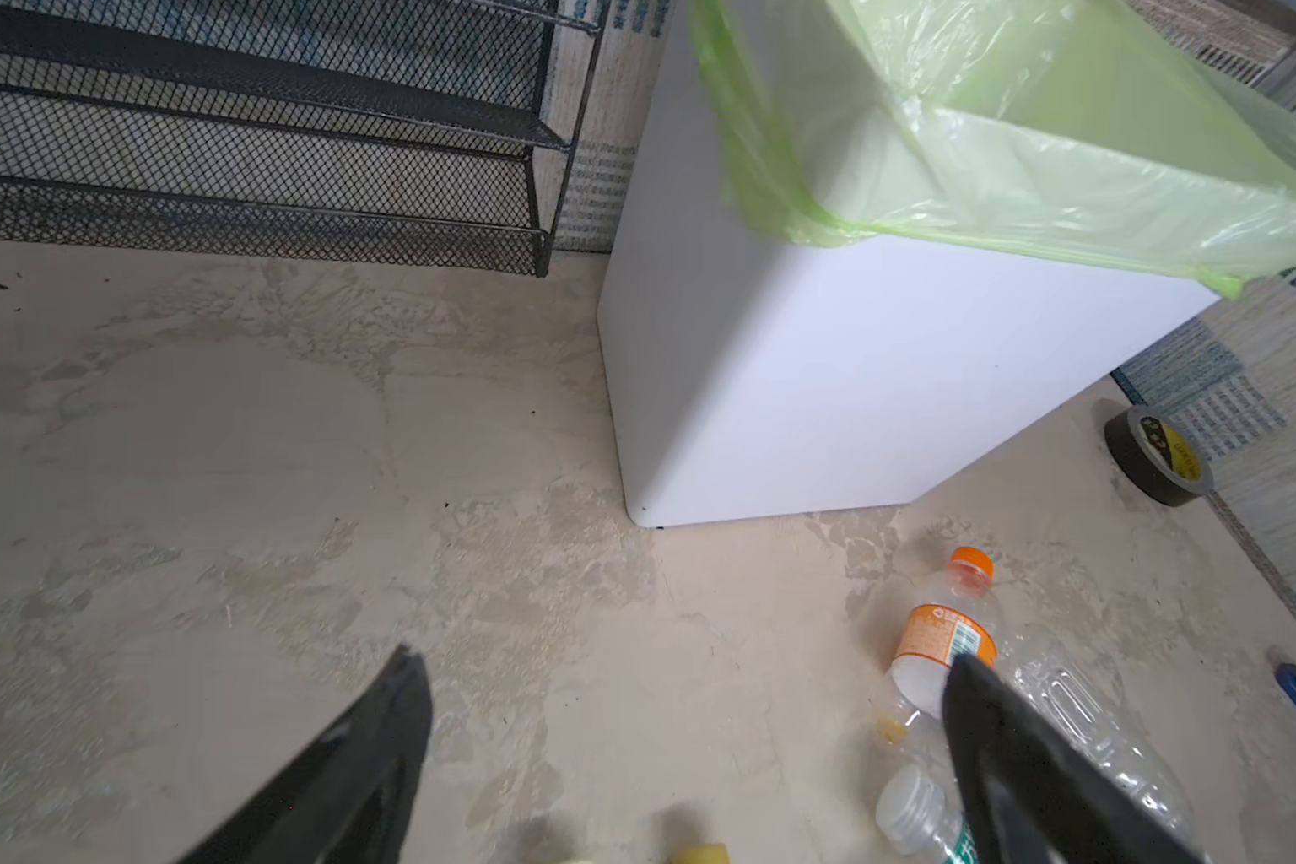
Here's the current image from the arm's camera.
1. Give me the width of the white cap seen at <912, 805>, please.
About 3.9 cm.
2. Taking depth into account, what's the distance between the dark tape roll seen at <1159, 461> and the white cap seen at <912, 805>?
About 50.1 cm.
